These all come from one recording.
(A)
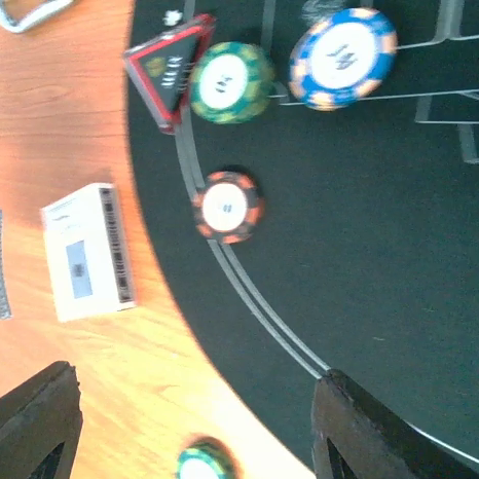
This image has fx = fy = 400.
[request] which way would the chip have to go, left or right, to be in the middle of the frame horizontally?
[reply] left
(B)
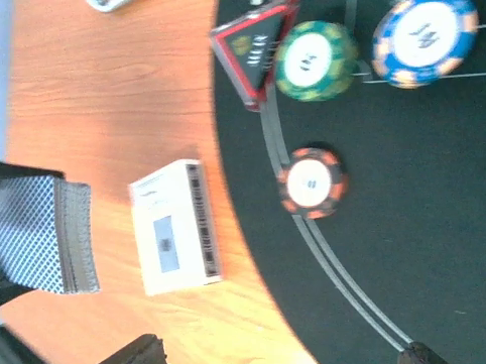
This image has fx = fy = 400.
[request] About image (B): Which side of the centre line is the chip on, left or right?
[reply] right
